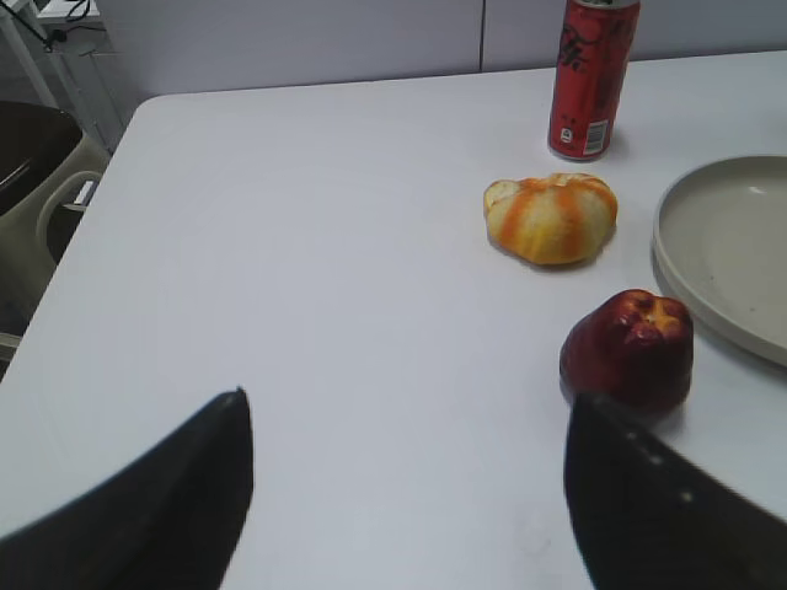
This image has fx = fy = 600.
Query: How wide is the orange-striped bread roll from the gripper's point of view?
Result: ~9.5 cm
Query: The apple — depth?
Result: ~32.8 cm
